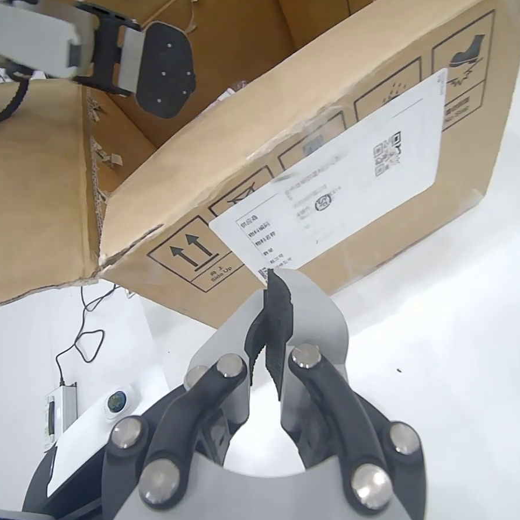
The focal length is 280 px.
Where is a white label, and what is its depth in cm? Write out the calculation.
Pixel: (380, 161)
Edges: (239, 257), (442, 122)
Span in the image = √((442 - 239)² + (257 - 122)²) = 244 px
Physical span ≈ 12.8 cm
Depth = focal length · physical span / span in the image = 280 · 12.8 / 244 = 14.7 cm
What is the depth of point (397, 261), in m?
0.229
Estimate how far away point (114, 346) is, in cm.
120.3
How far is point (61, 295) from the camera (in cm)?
153.9
